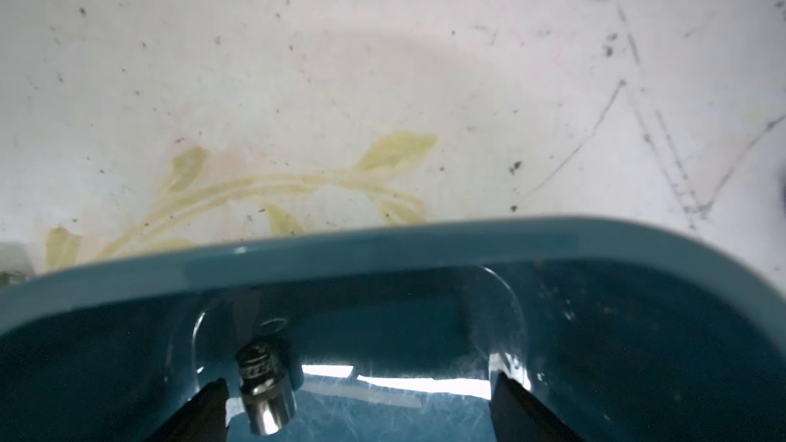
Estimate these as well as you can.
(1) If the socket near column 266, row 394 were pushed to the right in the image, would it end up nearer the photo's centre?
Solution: yes
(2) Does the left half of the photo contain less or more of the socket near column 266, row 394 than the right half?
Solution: more
